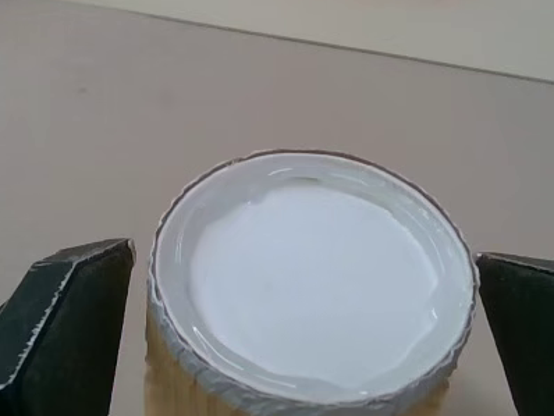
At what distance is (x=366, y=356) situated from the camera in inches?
3.00

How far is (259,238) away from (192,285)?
0.66 inches

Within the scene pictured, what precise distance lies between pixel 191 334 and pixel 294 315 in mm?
17

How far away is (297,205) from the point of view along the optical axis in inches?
4.24

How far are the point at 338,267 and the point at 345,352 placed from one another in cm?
2.3

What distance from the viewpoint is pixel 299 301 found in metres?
0.091

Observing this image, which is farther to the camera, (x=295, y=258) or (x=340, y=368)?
(x=295, y=258)

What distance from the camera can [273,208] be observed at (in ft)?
0.350

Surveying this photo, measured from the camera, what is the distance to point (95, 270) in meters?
0.082

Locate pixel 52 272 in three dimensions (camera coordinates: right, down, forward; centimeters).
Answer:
(-3.1, 0.9, 7.4)

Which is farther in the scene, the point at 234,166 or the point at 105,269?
the point at 234,166

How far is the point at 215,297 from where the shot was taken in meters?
0.089

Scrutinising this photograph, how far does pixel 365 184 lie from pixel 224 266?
0.035 m

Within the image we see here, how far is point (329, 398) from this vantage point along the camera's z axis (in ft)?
0.230

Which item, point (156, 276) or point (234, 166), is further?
point (234, 166)

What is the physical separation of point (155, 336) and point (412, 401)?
0.135 ft

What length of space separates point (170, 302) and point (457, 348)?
4.5 cm

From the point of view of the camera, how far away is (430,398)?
0.078 meters

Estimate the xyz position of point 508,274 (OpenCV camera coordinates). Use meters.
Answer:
(0.039, 0.011, 0.092)

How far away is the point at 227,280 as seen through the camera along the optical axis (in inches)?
3.66

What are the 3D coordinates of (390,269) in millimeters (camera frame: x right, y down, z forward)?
(20, 11, 98)
